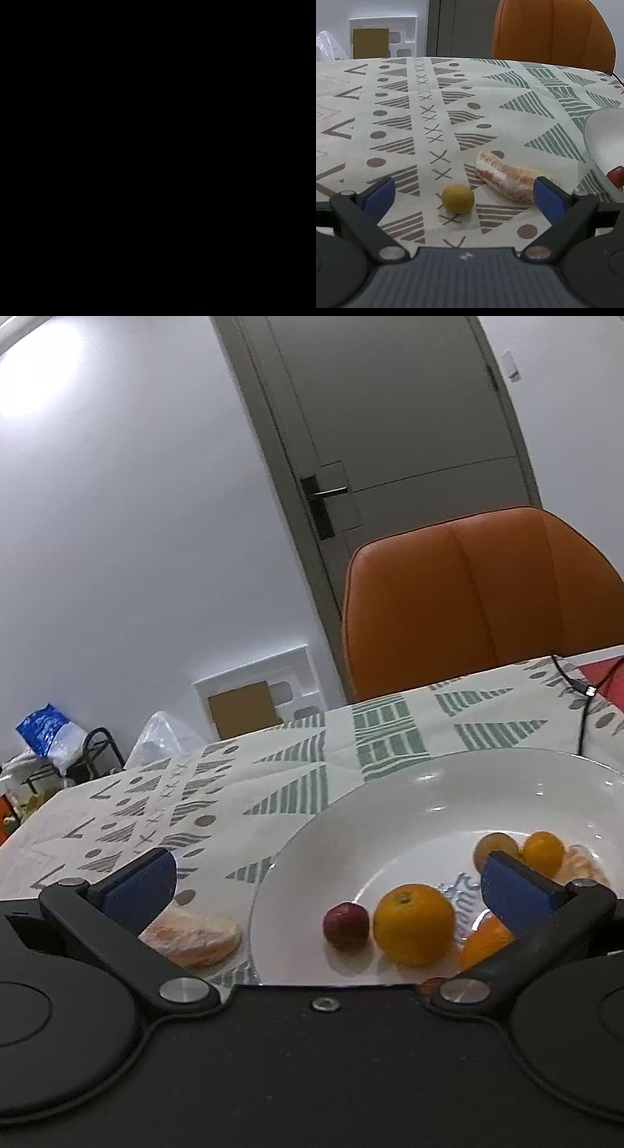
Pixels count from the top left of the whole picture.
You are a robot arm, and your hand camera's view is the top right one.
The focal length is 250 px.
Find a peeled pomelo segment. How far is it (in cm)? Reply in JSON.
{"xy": [508, 180], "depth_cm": 22.0}
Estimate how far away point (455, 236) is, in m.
0.19
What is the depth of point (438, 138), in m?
0.27
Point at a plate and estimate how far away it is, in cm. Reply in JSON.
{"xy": [619, 125], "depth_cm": 30.4}
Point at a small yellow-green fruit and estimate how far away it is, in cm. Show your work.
Position in the image: (458, 198)
Edges: (440, 199), (474, 199)
Size in pixels = 474 - 440 = 34 px
Real size: about 2.8 cm
Distance = focal length * real size / size in pixels = 250 * 2.8 / 34 = 20.6 cm
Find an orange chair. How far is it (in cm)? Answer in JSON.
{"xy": [552, 28], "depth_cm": 74.9}
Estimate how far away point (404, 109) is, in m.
0.32
